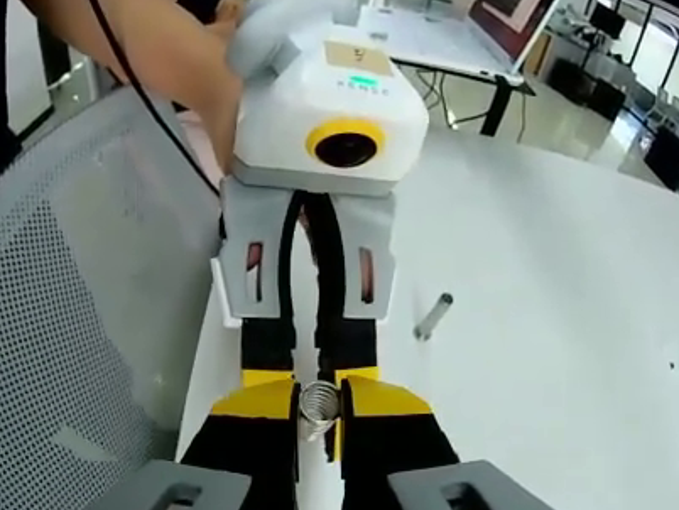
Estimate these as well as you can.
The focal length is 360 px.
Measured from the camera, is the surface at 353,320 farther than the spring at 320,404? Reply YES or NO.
YES
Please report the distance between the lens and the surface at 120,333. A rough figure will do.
About 22 cm.
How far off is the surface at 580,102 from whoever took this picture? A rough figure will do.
The camera is 382 cm from the surface at 580,102.
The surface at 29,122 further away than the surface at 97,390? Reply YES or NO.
YES
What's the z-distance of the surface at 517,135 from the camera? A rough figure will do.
Around 263 cm.
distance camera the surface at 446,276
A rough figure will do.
About 37 cm.
